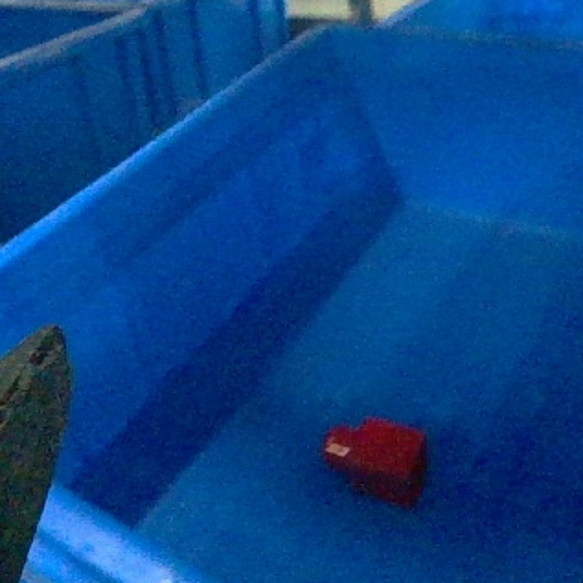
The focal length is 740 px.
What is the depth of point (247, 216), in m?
0.553
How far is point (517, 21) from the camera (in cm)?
94.5
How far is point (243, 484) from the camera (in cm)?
44.4
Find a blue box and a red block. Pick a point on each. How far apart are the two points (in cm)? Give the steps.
Blue box: at (166, 267), depth ≈ 48.5 cm
Red block: at (381, 458), depth ≈ 41.3 cm
Offset across the image ≈ 16.7 cm
Depth offset = 48.5 - 41.3 = 7.2 cm
Distance = sqrt(offset across the image^2 + depth offset^2) = sqrt(16.7^2 + 7.2^2) = 18.2 cm
